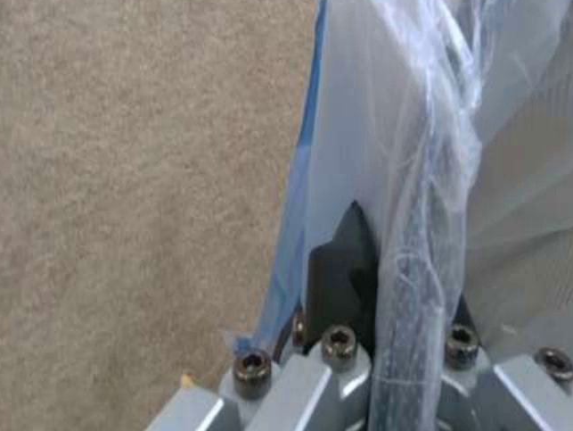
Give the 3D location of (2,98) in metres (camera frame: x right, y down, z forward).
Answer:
(-0.227, -0.070, 0.376)

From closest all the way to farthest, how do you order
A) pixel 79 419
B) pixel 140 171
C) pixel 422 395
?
pixel 422 395 < pixel 79 419 < pixel 140 171

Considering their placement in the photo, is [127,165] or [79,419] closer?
[79,419]

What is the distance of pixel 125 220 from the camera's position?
35.4cm

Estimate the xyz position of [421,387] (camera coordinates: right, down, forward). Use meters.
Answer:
(0.028, 0.027, 0.088)

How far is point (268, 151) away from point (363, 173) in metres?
0.25

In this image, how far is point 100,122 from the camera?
14.81 inches

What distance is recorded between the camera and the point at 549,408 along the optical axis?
0.07 m

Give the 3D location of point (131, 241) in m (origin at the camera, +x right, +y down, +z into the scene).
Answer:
(-0.118, 0.015, 0.349)

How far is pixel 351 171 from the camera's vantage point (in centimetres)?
13.1

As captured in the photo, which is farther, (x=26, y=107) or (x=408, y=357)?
(x=26, y=107)

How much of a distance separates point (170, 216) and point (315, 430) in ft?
0.97

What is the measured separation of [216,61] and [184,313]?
0.554ft

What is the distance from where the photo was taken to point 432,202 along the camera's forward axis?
0.10 m

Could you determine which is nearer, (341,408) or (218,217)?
(341,408)

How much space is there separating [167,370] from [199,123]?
0.504 ft

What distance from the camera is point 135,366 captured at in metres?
0.32

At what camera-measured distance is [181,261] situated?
34.5 centimetres

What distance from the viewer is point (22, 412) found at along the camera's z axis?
0.31 metres

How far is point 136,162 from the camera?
0.37 meters

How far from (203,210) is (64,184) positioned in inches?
4.25

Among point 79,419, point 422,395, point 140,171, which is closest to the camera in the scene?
point 422,395
